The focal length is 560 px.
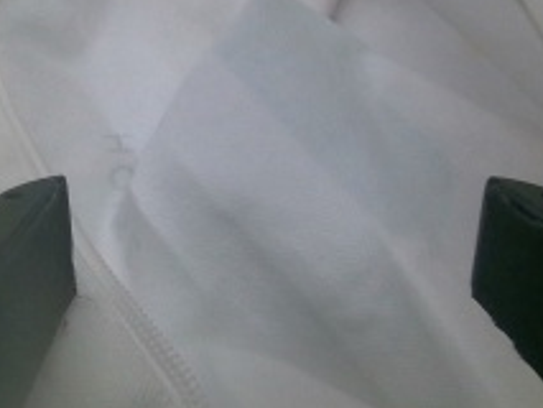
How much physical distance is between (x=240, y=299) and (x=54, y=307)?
6.2 centimetres

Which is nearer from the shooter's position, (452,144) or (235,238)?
(235,238)

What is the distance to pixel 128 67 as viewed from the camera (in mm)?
184

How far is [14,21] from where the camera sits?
15.8 centimetres

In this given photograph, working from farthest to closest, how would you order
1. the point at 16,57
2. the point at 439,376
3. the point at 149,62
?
the point at 149,62
the point at 16,57
the point at 439,376

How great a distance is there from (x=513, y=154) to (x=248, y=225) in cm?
9.0

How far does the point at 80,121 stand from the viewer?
174 millimetres

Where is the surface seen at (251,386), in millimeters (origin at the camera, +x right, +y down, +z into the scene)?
(-5, 41, 126)

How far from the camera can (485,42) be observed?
20.0cm

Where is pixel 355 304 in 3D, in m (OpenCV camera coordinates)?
(0.019, 0.023, 0.132)

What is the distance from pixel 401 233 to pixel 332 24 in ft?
0.266

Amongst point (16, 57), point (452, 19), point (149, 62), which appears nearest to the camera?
point (16, 57)

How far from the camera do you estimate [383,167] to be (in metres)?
0.151

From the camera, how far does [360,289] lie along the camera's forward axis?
0.132 m

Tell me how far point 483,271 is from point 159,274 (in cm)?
8.1

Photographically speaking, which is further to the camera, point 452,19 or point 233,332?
point 452,19

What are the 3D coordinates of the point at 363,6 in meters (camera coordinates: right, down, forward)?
(0.034, -0.074, 0.206)

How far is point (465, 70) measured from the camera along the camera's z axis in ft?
0.639

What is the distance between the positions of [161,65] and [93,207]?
0.052 metres

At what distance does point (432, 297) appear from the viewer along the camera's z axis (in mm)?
132

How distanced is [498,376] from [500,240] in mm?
50

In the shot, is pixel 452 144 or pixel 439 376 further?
pixel 452 144

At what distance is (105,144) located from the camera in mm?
174
